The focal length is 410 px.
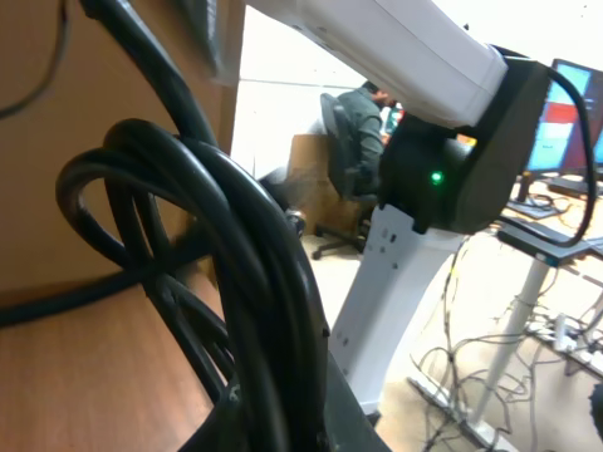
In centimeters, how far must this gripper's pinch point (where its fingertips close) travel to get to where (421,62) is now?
22.6

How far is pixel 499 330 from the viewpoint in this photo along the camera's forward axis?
78.88 inches

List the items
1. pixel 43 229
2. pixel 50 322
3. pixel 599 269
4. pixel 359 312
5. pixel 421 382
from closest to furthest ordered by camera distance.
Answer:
pixel 359 312 < pixel 50 322 < pixel 43 229 < pixel 599 269 < pixel 421 382

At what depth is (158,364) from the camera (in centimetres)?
62.0

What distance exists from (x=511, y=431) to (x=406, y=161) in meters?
1.61

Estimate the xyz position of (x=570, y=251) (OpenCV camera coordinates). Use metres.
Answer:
(0.738, 0.070, 1.115)

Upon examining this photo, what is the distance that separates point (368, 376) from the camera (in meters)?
0.39

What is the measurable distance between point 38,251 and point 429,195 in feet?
2.33

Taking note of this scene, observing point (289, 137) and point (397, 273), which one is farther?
point (289, 137)

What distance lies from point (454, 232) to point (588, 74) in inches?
54.64

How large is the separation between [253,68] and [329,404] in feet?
8.37

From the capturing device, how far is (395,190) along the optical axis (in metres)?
0.34

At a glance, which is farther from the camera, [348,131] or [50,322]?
[348,131]

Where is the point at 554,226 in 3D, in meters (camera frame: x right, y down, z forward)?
(0.884, 0.002, 1.423)

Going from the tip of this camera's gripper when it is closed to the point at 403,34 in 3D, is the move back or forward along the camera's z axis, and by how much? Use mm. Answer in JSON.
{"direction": "forward", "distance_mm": 148}

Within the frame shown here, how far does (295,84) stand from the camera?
2.54 meters

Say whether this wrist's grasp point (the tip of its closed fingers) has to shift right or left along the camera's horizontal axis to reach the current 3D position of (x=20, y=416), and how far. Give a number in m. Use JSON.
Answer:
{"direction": "left", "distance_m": 0.355}

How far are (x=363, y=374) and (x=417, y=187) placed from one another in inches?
7.17

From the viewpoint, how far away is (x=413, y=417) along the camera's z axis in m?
1.59

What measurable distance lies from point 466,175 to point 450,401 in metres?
1.56

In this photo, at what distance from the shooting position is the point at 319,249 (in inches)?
109.98

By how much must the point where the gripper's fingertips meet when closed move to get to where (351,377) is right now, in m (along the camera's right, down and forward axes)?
(0.048, 0.106, 0.282)

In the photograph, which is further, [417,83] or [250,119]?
[250,119]

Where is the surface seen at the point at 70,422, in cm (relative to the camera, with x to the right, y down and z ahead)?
(-29.4, 25.1, 51.2)

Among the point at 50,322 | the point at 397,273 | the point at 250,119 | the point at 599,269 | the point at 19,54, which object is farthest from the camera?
the point at 250,119

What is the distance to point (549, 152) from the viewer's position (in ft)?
4.61

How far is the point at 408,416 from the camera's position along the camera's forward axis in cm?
159.8
